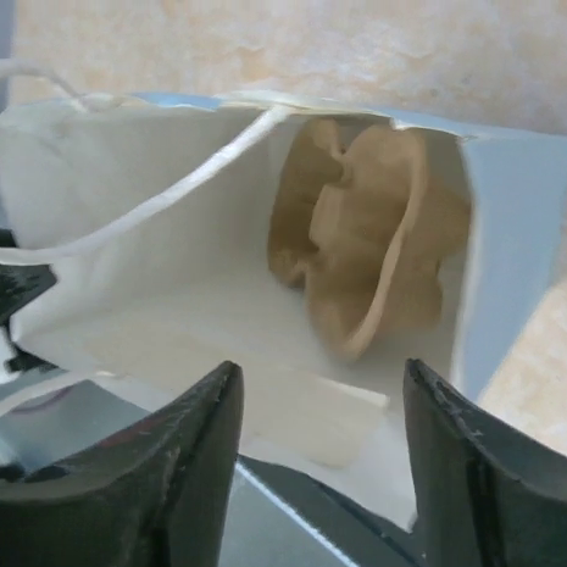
1. How far does the white bag at (x=166, y=304) sit from the gripper fingertips?
0.183m
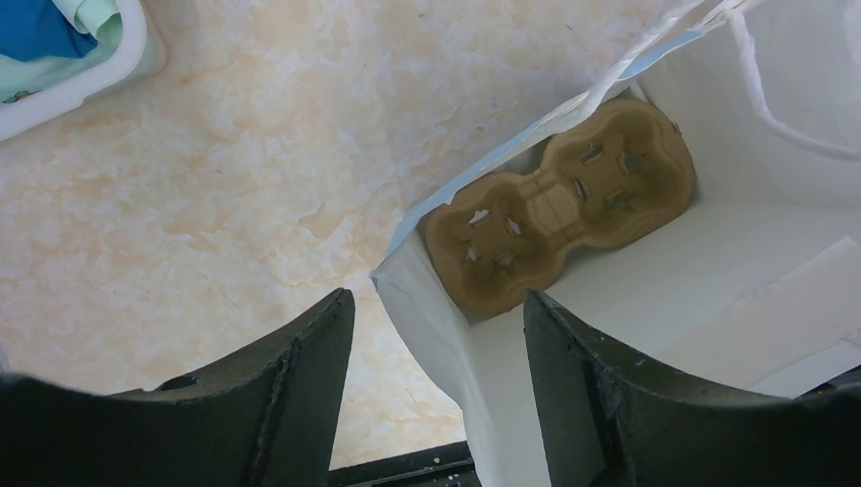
2. How far does the brown cup carrier at (x=608, y=190) sit from the gripper fingertips?
0.284m
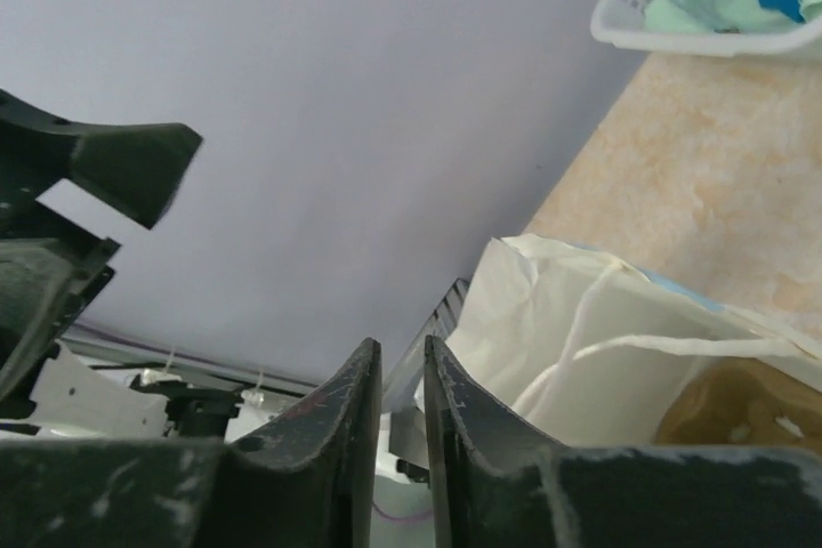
3. How far does the brown cup carrier at (x=743, y=405) sit from the gripper fingertips?
0.343m
